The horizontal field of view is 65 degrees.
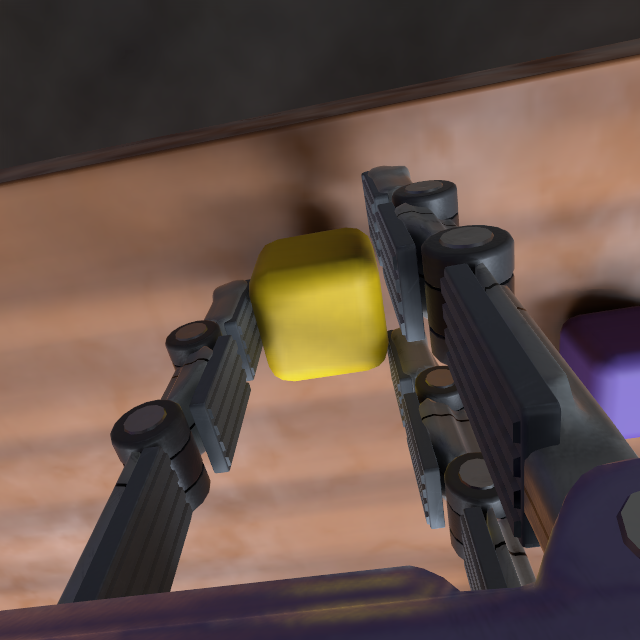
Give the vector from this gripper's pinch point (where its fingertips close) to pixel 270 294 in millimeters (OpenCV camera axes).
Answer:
(-14, -9, -2)

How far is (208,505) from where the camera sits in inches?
10.26

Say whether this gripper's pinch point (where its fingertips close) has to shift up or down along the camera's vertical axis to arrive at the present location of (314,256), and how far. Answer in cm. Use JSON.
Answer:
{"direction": "up", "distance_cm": 2.1}

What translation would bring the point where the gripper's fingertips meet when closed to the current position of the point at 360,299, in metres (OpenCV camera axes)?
(0.012, -0.008, -0.002)

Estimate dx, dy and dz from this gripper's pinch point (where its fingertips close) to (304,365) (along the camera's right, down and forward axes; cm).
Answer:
(-0.4, 1.3, 0.8)

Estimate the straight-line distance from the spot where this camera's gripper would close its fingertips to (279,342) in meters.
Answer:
0.014

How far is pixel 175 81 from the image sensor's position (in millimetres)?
874

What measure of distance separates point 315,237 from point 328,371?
0.044 m

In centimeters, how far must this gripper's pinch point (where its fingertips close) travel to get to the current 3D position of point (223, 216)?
6.8

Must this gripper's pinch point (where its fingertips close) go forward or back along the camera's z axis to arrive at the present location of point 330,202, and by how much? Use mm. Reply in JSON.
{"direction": "forward", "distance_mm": 38}

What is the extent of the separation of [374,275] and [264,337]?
39mm

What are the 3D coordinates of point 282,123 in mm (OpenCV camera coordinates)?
(-14, -71, 180)

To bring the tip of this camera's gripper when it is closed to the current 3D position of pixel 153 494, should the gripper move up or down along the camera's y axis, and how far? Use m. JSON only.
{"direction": "down", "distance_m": 0.029}

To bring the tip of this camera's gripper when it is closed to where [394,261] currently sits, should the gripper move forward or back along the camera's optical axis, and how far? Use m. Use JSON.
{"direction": "back", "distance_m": 0.057}

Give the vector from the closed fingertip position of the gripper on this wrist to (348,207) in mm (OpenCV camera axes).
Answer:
(11, -43, 38)

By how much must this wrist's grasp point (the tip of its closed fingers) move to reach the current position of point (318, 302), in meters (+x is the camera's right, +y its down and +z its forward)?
(0.000, -0.007, -0.002)

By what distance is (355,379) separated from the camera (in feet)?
0.728

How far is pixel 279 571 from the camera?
0.285 meters

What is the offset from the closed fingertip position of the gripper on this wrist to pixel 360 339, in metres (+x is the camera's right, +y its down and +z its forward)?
(0.013, 0.004, 0.003)

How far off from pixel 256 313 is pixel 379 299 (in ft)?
0.122
